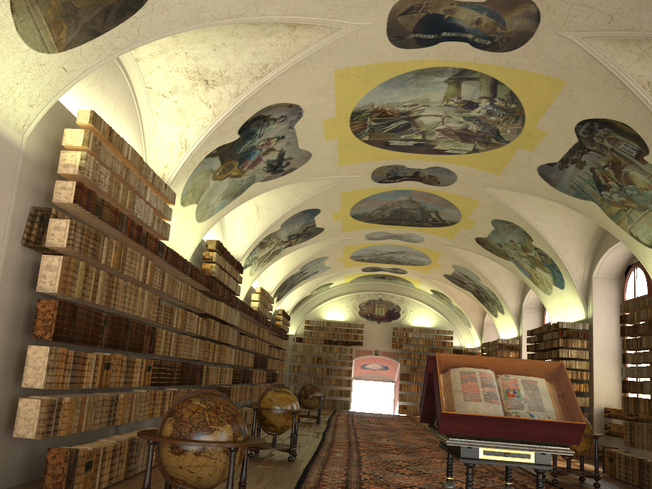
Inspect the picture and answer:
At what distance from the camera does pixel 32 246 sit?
781cm

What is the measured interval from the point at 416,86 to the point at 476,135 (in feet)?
8.99

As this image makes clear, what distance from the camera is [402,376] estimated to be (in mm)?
35240

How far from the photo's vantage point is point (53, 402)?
7512 millimetres

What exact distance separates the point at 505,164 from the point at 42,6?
11.8 m

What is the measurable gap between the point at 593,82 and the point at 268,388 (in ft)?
27.6

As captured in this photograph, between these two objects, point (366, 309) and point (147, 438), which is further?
point (366, 309)

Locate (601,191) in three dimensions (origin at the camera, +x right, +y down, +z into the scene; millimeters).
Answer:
(6295, -1202, 14464)

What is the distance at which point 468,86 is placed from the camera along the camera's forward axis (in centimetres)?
1249

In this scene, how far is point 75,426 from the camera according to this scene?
8169mm

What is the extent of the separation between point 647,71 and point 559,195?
19.0 feet

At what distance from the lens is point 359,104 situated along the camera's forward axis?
13268 mm

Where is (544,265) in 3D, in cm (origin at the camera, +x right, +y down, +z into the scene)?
(709, 69, 2058)

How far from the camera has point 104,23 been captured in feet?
25.0

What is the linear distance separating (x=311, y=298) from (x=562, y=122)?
25.6 meters

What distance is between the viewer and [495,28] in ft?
34.2

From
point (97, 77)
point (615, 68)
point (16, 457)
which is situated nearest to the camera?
point (16, 457)

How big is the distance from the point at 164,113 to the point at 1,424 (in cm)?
617

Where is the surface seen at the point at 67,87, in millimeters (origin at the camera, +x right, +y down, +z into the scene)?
(-3219, -1957, 7829)

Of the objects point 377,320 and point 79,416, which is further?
point 377,320

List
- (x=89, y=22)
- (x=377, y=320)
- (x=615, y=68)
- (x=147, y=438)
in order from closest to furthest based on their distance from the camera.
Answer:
(x=147, y=438)
(x=89, y=22)
(x=615, y=68)
(x=377, y=320)

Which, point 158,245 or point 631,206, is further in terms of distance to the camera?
point 631,206

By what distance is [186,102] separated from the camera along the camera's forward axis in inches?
451
